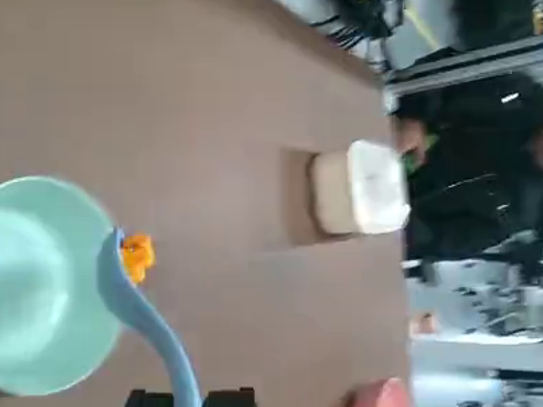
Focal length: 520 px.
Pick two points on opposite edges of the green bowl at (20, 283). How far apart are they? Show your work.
True span: about 11.8 cm
Edges: (11, 180), (25, 395)
Apparent span = sqrt((25 - 11)^2 + (395 - 180)^2) = 215 px
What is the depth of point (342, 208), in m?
0.65
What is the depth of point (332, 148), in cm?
75.1
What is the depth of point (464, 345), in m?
2.50
